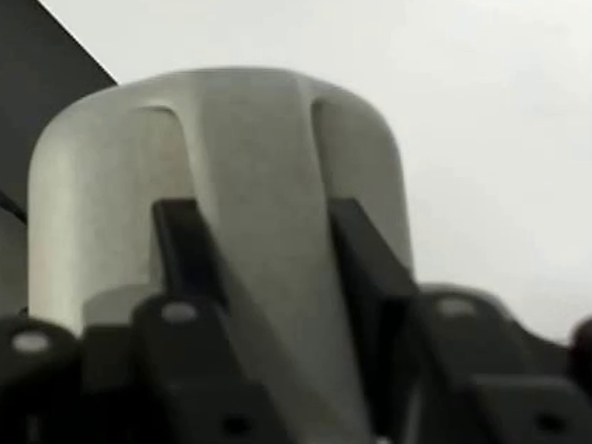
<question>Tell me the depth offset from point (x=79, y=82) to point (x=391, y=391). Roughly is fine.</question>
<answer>Just about -1.2 meters.</answer>
